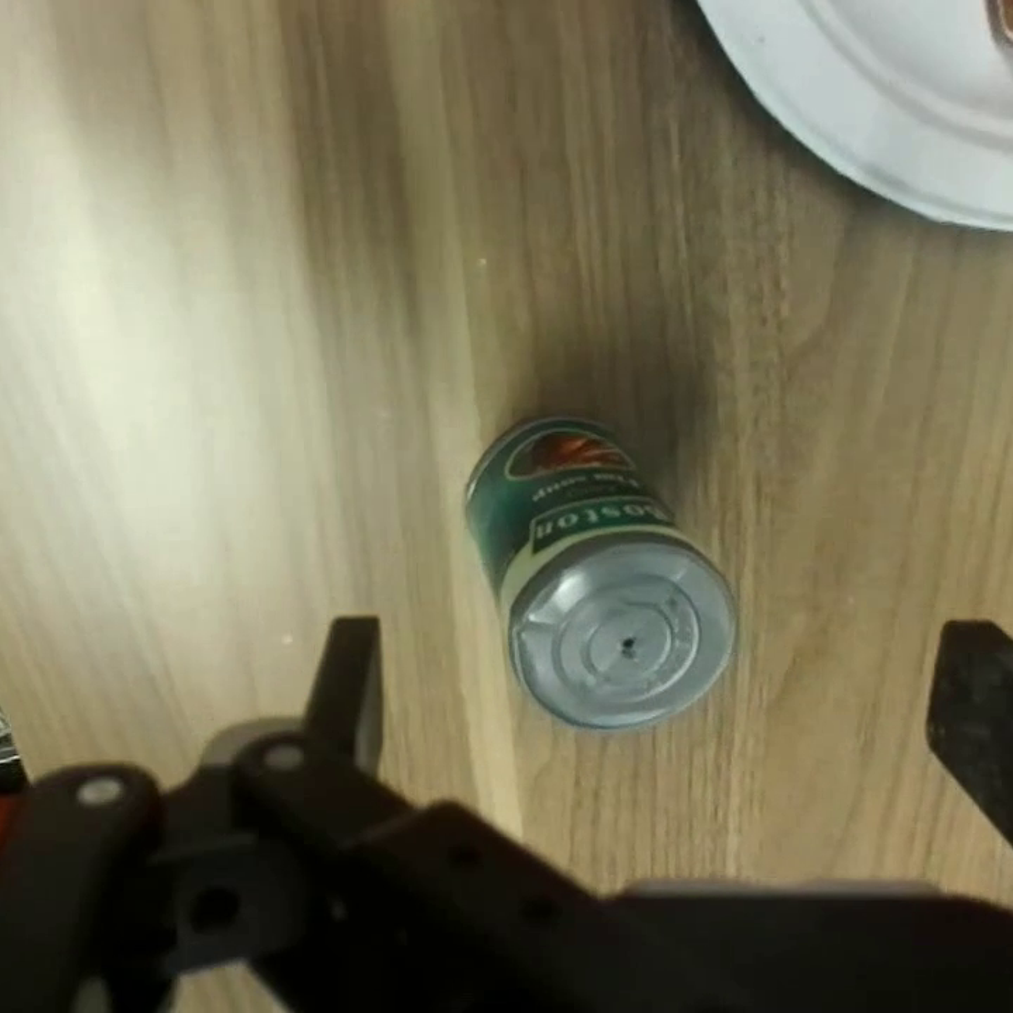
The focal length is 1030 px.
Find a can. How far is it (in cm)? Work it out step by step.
Pixel: (604, 577)
Endpoints: (507, 641), (669, 513)
Size in the image = √((669 - 507)² + (641 - 513)²) = 206 px
Actual size ≈ 4.1 cm
Distance from the camera = focal length · actual size / size in the image = 1030 · 4.1 / 206 = 20.5 cm
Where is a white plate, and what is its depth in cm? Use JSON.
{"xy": [947, 162], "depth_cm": 21.2}
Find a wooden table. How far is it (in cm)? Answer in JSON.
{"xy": [166, 324], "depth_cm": 22.4}
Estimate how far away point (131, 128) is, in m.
0.205
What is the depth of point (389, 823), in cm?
9.7
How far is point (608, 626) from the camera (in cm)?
19.7
